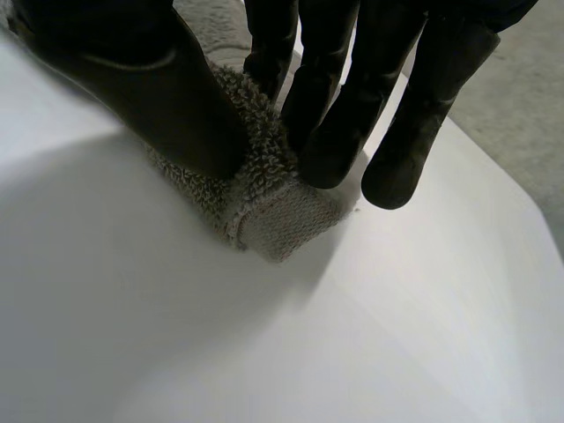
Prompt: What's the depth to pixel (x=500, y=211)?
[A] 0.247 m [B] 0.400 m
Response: B

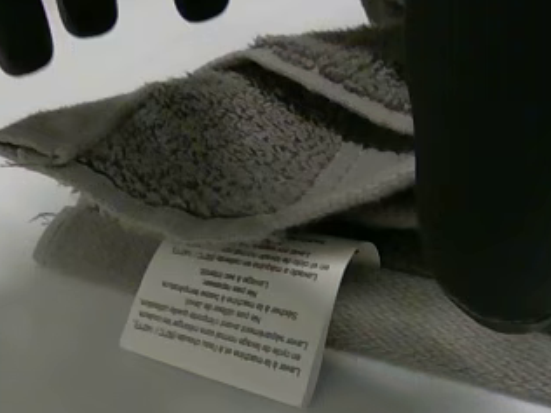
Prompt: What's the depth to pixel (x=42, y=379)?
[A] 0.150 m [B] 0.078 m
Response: A

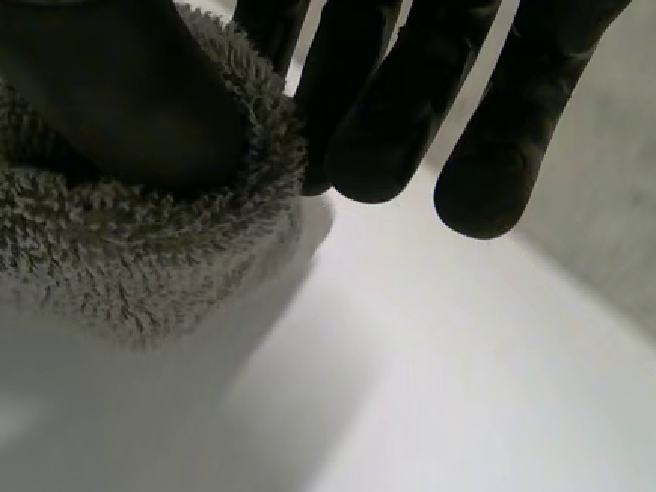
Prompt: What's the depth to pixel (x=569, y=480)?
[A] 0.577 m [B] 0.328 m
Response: B

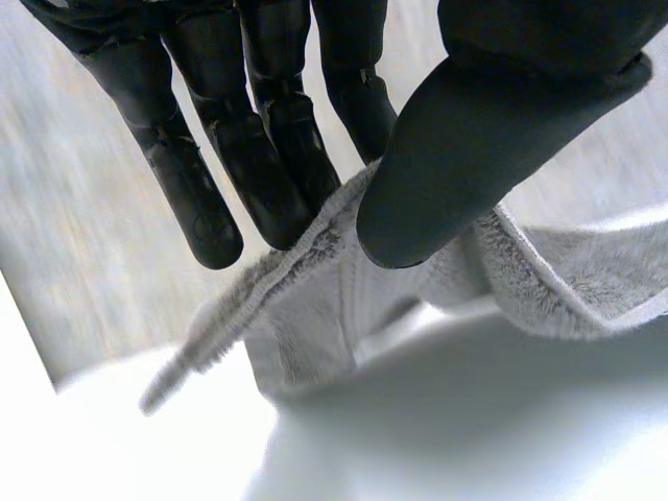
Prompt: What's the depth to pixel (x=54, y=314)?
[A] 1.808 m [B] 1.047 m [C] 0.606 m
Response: C

